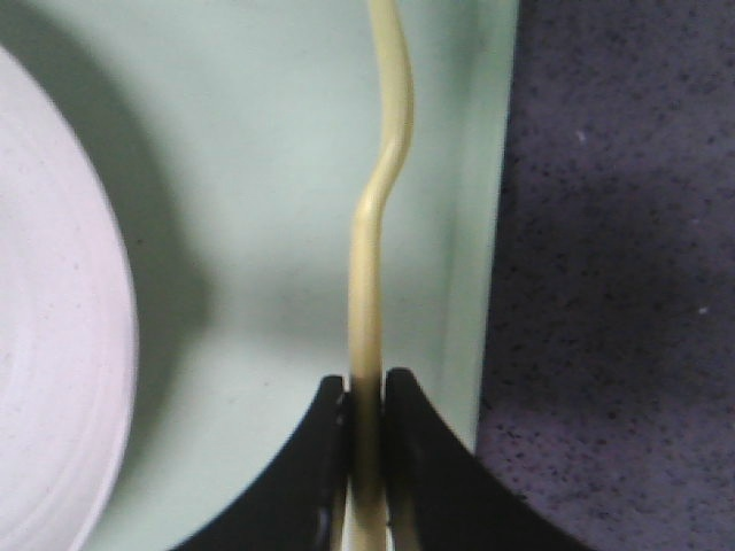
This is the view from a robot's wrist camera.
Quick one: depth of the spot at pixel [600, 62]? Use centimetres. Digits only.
16.8
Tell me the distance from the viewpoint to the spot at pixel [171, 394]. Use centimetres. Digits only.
17.3
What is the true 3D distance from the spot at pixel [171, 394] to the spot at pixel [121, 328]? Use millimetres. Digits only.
32
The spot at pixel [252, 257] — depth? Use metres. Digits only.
0.170
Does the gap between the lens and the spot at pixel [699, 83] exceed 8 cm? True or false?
true
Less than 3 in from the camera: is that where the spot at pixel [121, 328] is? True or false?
false
